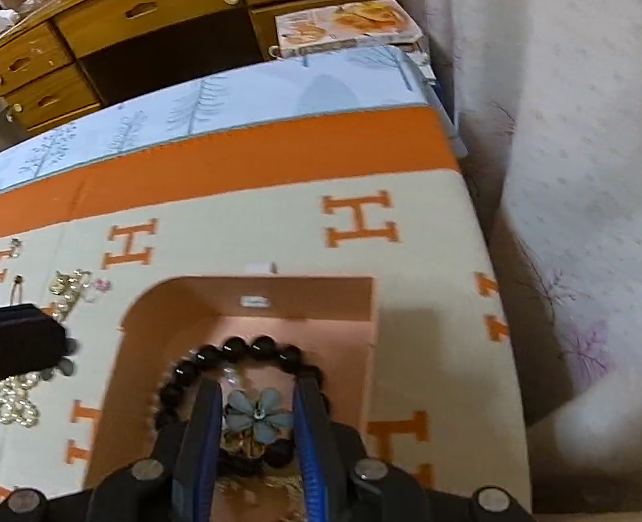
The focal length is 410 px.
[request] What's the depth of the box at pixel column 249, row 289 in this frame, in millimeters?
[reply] 211 millimeters
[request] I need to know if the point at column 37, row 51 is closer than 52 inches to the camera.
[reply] yes
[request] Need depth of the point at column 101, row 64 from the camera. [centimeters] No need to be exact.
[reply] 97 centimeters
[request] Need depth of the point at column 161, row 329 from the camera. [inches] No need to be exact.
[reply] 9 inches
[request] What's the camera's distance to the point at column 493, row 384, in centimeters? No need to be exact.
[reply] 20 centimeters
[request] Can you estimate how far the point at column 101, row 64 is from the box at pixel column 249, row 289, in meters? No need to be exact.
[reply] 1.13 meters
